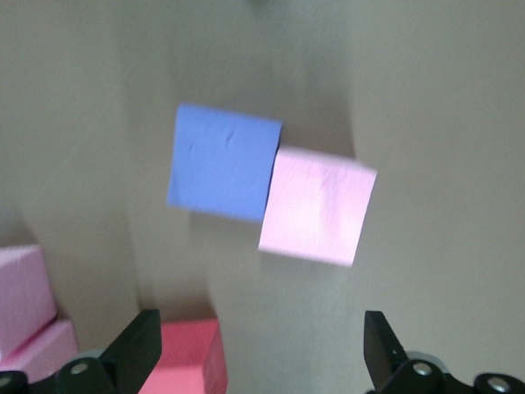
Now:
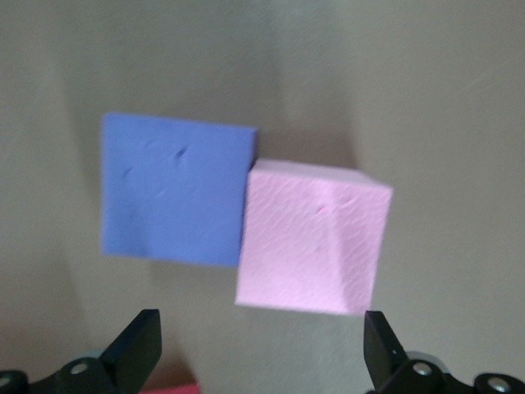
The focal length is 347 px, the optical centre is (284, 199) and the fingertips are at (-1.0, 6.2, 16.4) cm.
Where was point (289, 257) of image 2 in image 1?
[298, 219]
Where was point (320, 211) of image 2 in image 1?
[323, 187]
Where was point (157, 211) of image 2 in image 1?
[209, 177]
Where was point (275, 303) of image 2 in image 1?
[286, 251]
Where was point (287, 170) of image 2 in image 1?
[301, 155]
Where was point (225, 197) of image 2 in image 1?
[257, 172]
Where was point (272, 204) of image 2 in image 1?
[290, 179]
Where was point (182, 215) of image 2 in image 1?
[226, 182]
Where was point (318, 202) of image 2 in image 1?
[322, 181]
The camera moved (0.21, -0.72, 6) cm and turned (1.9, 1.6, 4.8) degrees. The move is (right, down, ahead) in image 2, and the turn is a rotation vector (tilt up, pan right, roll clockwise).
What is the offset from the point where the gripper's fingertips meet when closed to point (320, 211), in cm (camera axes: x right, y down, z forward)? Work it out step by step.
Same point in image 1: (323, 187)
Lens distortion: small
Corrected for the turn = (323, 187) rotated by (-1.9, -1.6, -4.8) degrees = (313, 196)
Disparity in y = 196 - 211 = -15 px
Pixels from centre = 196 - 199 = -3 px
Depth = (focal length · move down - pixels from centre · move ahead) / disparity = (347 · (-0.72) - (-3) · 6) / (-15) = (-249.84 - (-18)) / (-15) = -231.84 / (-15) = 15.5 cm
Right of the camera = (x - centre x) · depth / focal length = (320 - 284) · 15.5 / 347 = 1.6 cm
Down from the camera = (y - centre y) · depth / focal length = (211 - 199) · 15.5 / 347 = 0.5 cm
From the fingertips = (right, down, depth) - fingertips = (1.6, 0.5, 15.5) - (-1.0, 6.2, 16.4) = (2.6, -5.7, -0.9) cm
Is that point where the fingertips would close? no
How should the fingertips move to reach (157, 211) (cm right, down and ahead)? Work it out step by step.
Same point in image 1: (209, 177)
Lens distortion: small
Corrected for the turn = (209, 177) rotated by (-1.9, -1.6, -4.8) degrees = (198, 195)
Disparity in x = 198 - 157 = 41 px
Pixels from centre = 198 - 284 = -86 px
Depth = (focal length · move right - pixels from centre · move ahead) / disparity = (347 · 0.21 - (-86) · 6) / 41 = (72.87 - (-516)) / 41 = 588.87 / 41 = 14.4 cm
Right of the camera = (x - centre x) · depth / focal length = (157 - 284) · 14.4 / 347 = -5.3 cm
Down from the camera = (y - centre y) · depth / focal length = (211 - 199) · 14.4 / 347 = 0.5 cm
From the fingertips = (right, down, depth) - fingertips = (-5.3, 0.5, 14.4) - (-1.0, 6.2, 16.4) = (-4.3, -5.7, -2.0) cm
Is that point where the fingertips would close? no
